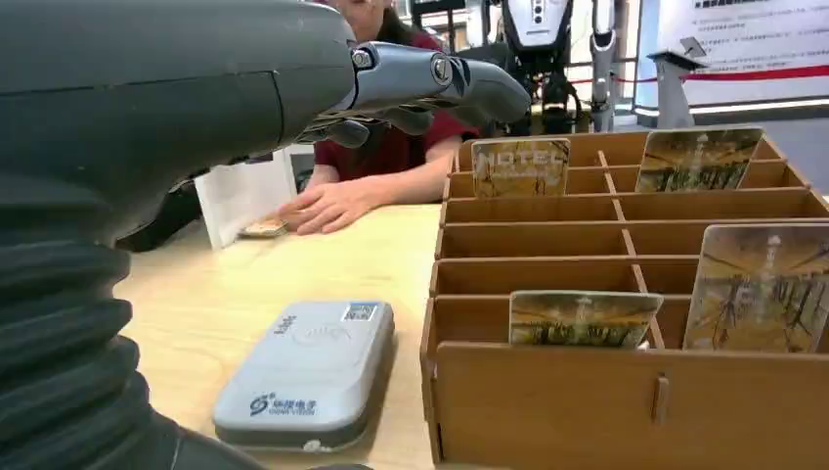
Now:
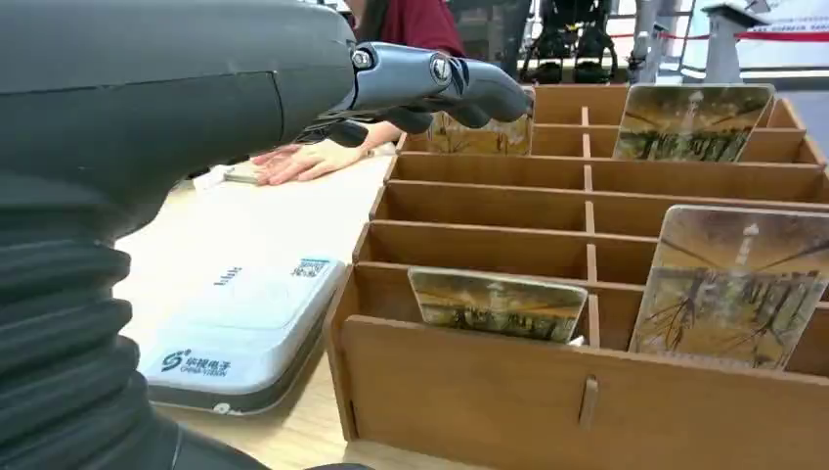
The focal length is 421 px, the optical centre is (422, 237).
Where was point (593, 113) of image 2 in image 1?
[609, 155]
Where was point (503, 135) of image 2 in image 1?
[541, 179]
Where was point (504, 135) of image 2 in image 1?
[542, 179]
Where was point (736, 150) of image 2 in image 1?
[737, 179]
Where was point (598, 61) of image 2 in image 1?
[563, 106]
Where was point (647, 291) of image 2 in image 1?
[694, 298]
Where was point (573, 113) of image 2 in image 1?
[588, 156]
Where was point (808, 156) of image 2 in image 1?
[794, 180]
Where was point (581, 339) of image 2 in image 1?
[646, 344]
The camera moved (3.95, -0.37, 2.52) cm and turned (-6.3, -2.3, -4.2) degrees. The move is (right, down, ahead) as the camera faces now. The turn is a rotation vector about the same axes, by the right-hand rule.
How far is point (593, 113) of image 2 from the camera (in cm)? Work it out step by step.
Same point in image 1: (609, 155)
Lens distortion: small
Corrected for the turn = (609, 155) rotated by (6.3, 2.3, 4.2) degrees = (643, 119)
Parallax in x = 643 - 593 = 50 px
Pixels from centre = 643 - 422 = 221 px
Depth = (focal length × move right - pixels from centre × move ahead) / parallax = (421 × 3.95 - 221 × 2.52) / 50 = (1662.95 - 556.92) / 50 = 1106.03 / 50 = 22.1 cm
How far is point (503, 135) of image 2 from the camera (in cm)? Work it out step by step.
Same point in image 1: (541, 179)
Lens distortion: small
Corrected for the turn = (541, 179) rotated by (6.3, 2.3, 4.2) degrees = (568, 140)
Parallax in x = 568 - 503 = 65 px
Pixels from centre = 568 - 422 = 146 px
Depth = (focal length × move right - pixels from centre × move ahead) / parallax = (421 × 3.95 - 146 × 2.52) / 65 = (1662.95 - 367.92) / 65 = 1295.03 / 65 = 19.9 cm
